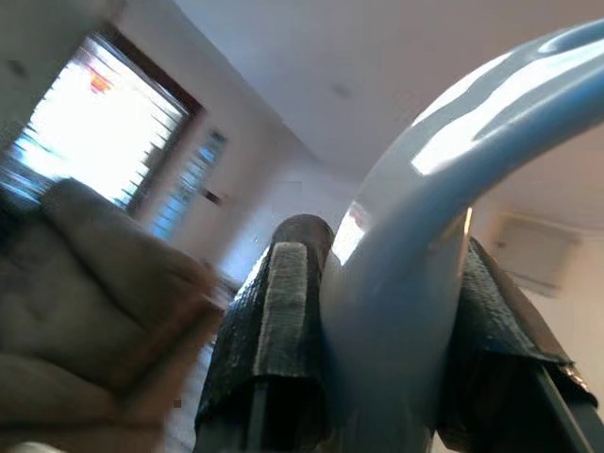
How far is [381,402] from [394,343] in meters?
0.01

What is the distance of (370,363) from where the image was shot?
58mm

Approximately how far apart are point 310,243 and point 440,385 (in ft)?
0.10

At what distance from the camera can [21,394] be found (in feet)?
2.65

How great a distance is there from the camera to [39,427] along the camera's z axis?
824 mm

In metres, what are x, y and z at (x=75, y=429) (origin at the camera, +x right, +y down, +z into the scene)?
(-0.516, 0.470, 0.865)

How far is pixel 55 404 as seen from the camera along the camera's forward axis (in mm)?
838

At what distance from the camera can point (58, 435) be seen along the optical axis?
0.85 metres

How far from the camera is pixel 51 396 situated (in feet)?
2.75

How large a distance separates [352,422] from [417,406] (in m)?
0.01

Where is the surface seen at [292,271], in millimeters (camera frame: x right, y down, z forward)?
(-2, 8, 64)

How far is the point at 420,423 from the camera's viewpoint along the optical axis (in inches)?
2.44

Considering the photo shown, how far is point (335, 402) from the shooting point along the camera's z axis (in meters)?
0.06

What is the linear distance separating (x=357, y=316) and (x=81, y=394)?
1.04m

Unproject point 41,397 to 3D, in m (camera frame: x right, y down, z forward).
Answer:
(-0.566, 0.380, 0.826)

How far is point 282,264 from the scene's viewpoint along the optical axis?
6.6 centimetres
